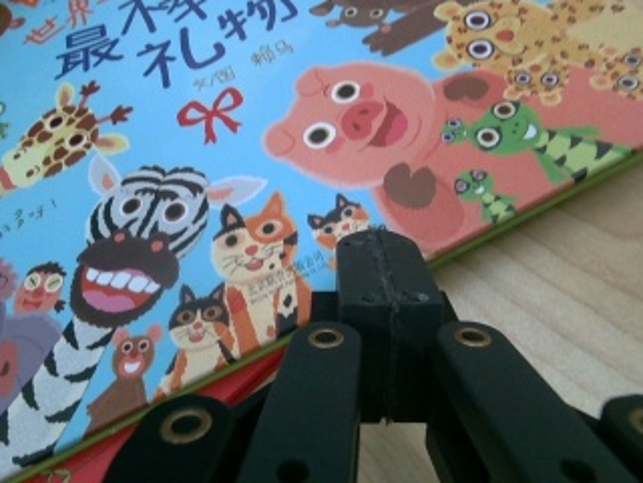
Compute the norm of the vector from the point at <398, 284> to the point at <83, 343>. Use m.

0.074 metres

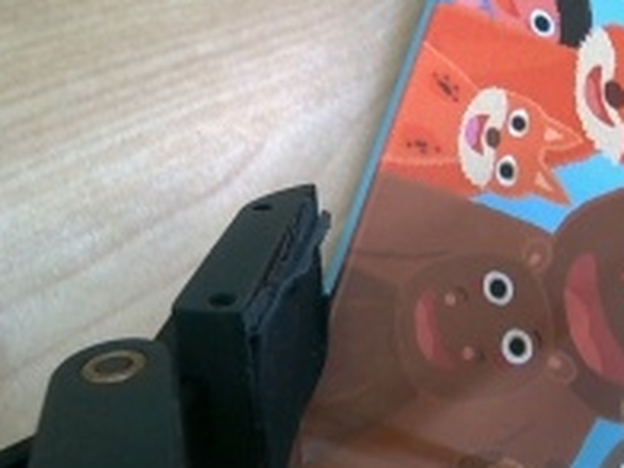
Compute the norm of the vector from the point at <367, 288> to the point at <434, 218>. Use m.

0.015 metres

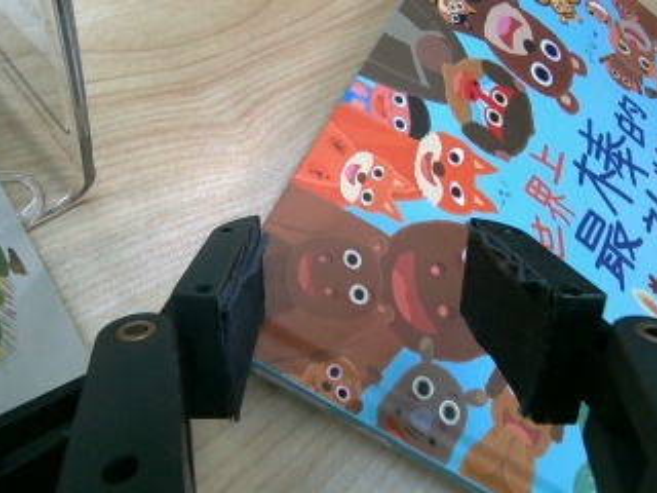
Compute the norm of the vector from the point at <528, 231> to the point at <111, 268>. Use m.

0.130 metres

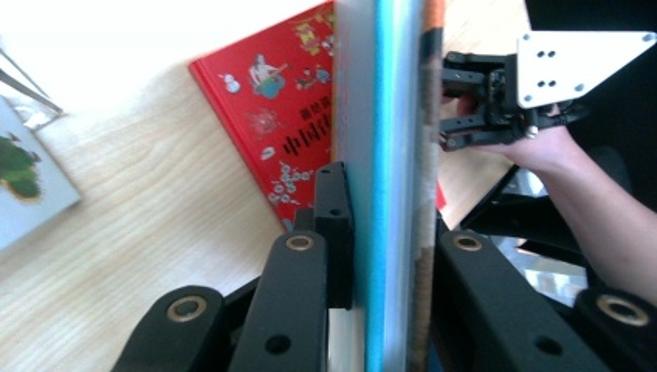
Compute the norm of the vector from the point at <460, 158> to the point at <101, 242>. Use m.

0.372 metres

